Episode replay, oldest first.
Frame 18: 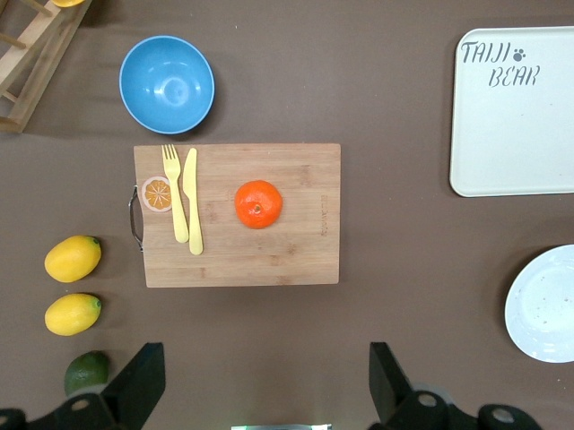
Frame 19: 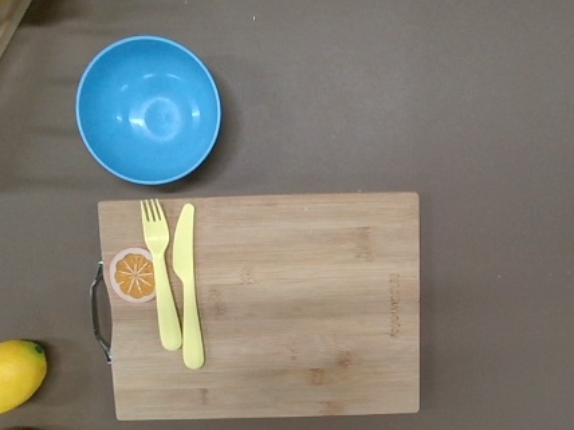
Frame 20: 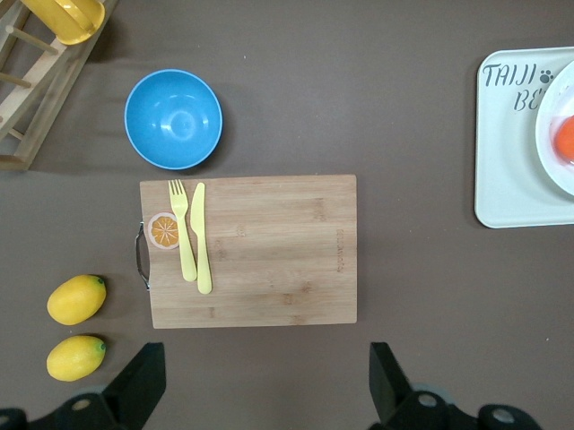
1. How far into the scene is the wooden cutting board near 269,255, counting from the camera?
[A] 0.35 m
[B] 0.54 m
B
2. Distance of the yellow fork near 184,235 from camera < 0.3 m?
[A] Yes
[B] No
B
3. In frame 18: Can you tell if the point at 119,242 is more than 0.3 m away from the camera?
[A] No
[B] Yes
B
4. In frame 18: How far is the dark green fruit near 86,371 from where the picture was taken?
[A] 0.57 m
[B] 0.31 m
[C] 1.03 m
A
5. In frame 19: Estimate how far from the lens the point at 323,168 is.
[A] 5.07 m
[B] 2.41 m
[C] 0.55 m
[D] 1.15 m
C
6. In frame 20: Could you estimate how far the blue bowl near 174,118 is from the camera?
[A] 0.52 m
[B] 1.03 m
A
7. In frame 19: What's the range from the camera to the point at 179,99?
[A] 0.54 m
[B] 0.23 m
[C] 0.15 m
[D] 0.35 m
A
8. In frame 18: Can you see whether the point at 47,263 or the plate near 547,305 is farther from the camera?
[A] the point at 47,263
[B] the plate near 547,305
B
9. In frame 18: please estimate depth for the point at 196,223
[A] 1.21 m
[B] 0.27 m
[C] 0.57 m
C
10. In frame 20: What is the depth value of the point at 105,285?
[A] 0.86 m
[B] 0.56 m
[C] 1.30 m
B
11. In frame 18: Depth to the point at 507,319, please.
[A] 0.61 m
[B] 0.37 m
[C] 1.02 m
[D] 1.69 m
A
